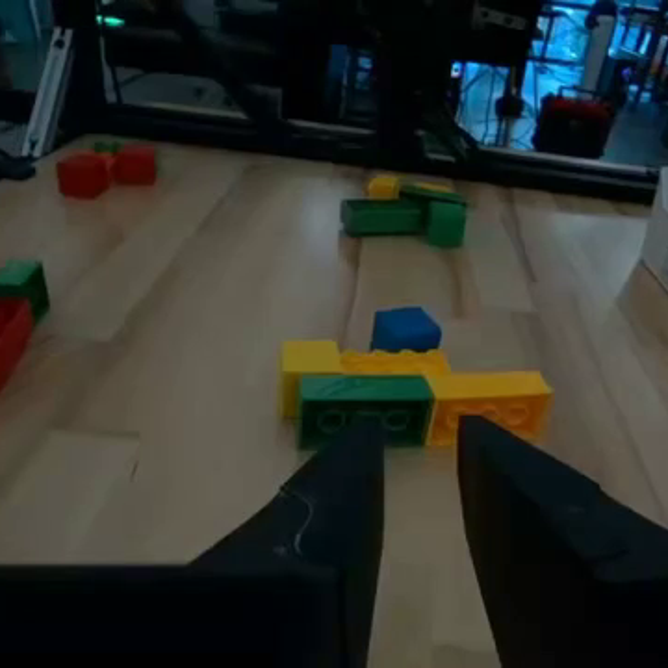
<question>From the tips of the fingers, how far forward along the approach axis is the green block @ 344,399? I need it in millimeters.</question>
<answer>158 mm</answer>
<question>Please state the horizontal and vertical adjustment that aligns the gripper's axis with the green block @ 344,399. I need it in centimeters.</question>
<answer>left 2.2 cm and down 7.1 cm</answer>
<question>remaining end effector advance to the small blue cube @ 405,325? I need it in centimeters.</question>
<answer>23.3 cm</answer>
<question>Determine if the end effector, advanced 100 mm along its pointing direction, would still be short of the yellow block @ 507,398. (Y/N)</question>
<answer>Y</answer>
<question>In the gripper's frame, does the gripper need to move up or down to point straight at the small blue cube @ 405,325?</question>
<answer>down</answer>
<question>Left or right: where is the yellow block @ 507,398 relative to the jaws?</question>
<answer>right</answer>
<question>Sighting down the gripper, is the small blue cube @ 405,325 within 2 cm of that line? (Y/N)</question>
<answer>N</answer>
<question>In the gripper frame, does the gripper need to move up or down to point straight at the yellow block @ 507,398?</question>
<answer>down</answer>
